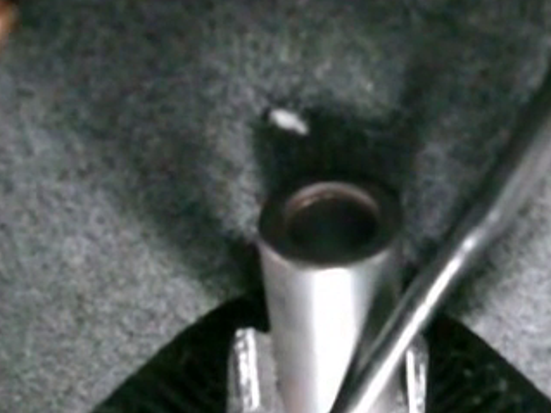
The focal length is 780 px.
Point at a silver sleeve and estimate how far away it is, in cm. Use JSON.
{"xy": [322, 294], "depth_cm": 10.4}
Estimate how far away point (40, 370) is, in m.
0.175
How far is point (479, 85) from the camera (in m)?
0.112
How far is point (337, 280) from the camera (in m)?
0.103
